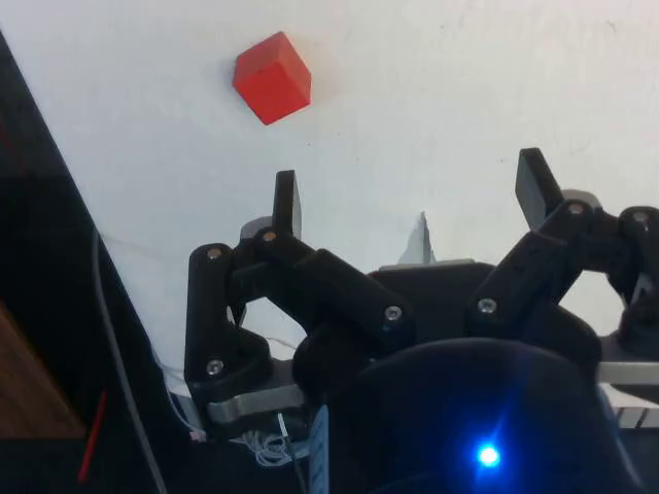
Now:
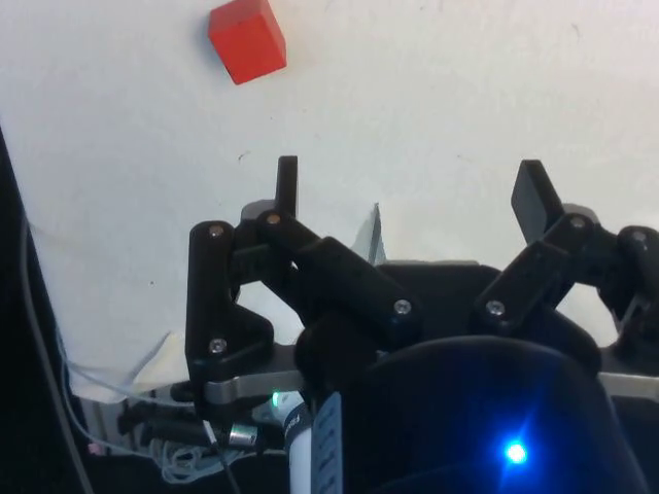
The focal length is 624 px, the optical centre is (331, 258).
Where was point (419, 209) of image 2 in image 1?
[467, 213]
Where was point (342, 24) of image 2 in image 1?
[363, 51]
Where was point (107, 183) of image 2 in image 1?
[169, 214]
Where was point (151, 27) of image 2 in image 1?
[186, 77]
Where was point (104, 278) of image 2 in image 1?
[180, 294]
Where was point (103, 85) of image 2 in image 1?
[152, 132]
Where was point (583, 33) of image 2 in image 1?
[620, 29]
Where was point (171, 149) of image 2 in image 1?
[220, 180]
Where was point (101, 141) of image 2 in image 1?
[158, 179]
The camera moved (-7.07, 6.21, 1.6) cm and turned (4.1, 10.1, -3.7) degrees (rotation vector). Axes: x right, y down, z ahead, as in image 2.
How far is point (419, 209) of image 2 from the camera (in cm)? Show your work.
Match in image 1: (467, 213)
Lens distortion: small
Without the rotation = (467, 213) rotated by (-4.1, -10.1, 3.7) degrees = (356, 263)
Parallax in x = 356 - 419 = -63 px
Pixels from centre = 356 - 331 = 25 px
Depth = (focal length * move right - pixels from centre * move ahead) / parallax = (624 * (-7.07) - 25 * 1.6) / (-63) = (-4411.68 - 40) / (-63) = -4451.68 / (-63) = 70.7 cm
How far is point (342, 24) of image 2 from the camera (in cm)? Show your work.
Match in image 1: (363, 51)
Lens distortion: small
Without the rotation = (363, 51) rotated by (-4.1, -10.1, 3.7) degrees = (265, 98)
Parallax in x = 265 - 342 = -77 px
Pixels from centre = 265 - 331 = -66 px
Depth = (focal length * move right - pixels from centre * move ahead) / parallax = (624 * (-7.07) - (-66) * 1.6) / (-77) = (-4411.68 - (-105.6)) / (-77) = -4306.08 / (-77) = 55.9 cm
